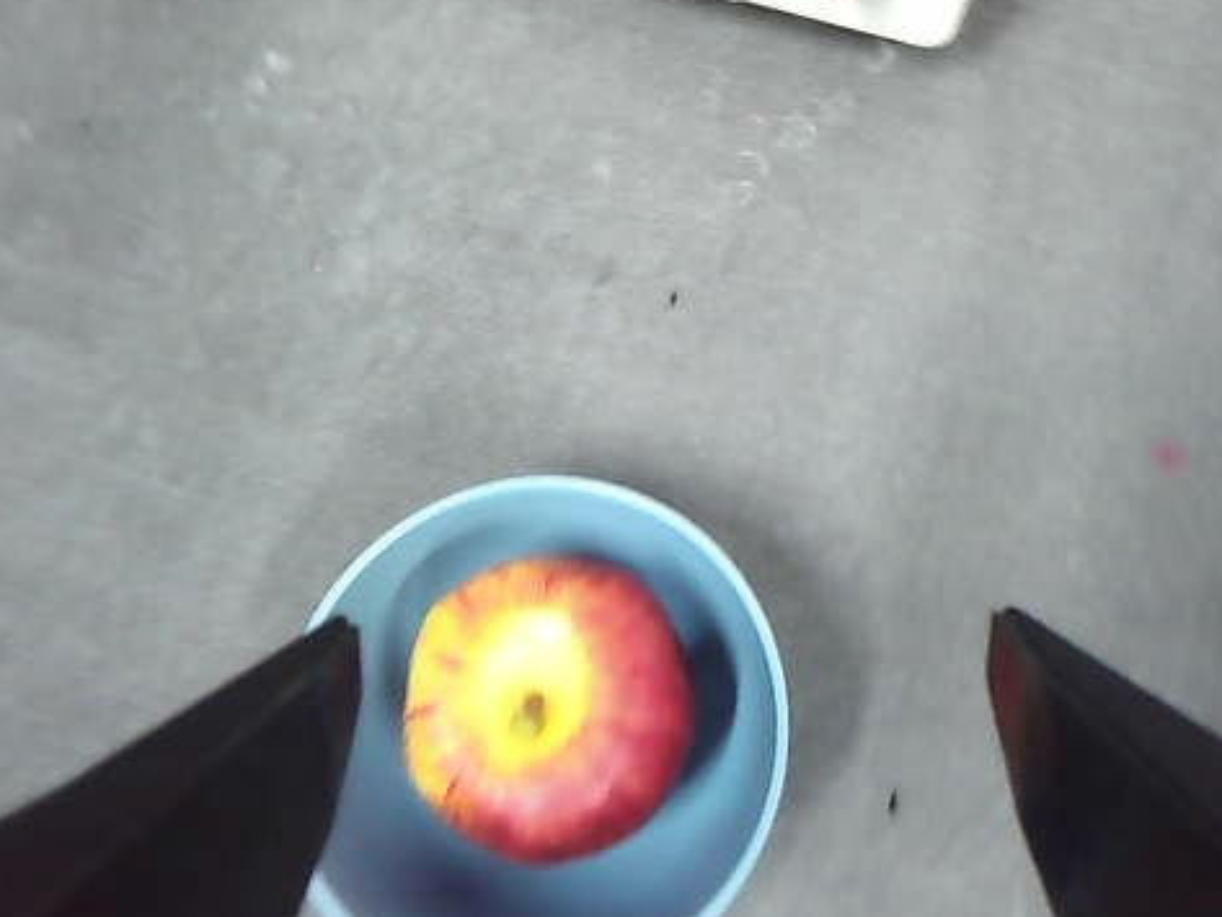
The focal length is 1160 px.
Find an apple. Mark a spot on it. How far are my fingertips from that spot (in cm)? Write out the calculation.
Where the fingertips would meet: at (683, 650), depth: about 12.3 cm
Apple: at (546, 724), depth: about 26.6 cm
Forward = object depth - fingertip depth = 26.6 - 12.3 = 14.3 cm
Right of the fingertips: about -3.0 cm
Down from the fingertips: about 5.1 cm
Straight-line distance = sqrt(forward^2 + right^2 + down^2) = sqrt(14.3^2 + (-3.0)^2 + 5.1^2) = 15.5 cm
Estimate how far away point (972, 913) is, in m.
0.306
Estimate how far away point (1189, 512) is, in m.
0.346
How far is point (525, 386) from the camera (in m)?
0.366
